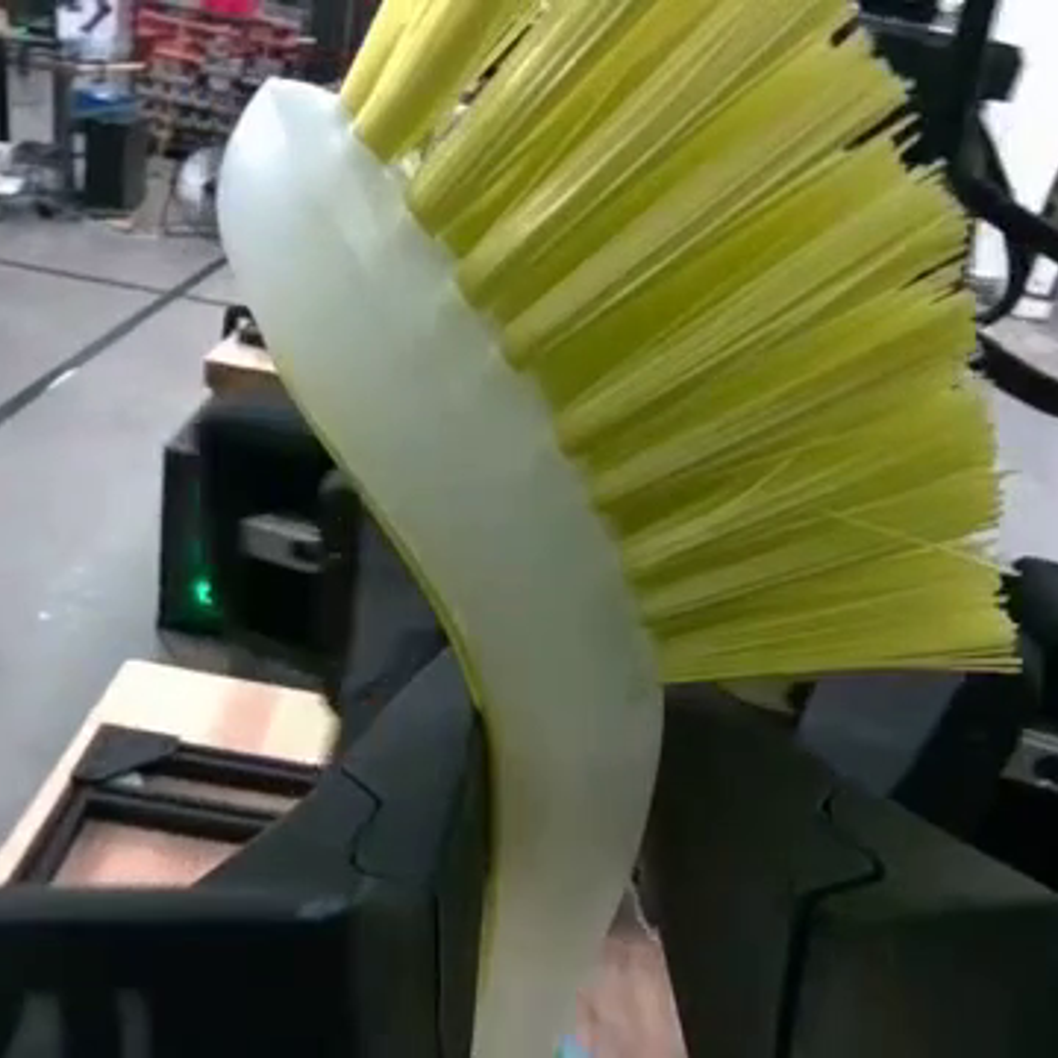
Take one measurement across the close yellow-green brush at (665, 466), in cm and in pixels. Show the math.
Physical size ~ 5.2 cm
Edge pixels: (400, 549), (964, 373)
Apparent size = sqrt((964 - 400)**2 + (549 - 373)**2) = 591 px
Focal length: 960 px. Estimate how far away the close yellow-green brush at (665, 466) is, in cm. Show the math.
Depth = focal length * physical size / apparent size = 960 * 5.2 / 591 = 8.4 cm
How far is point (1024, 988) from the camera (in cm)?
4.5
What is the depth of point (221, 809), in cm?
68.3
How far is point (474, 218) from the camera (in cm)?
8.2
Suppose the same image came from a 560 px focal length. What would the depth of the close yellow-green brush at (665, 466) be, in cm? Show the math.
Depth = focal length * physical size / apparent size = 560 * 5.2 / 591 = 4.9 cm
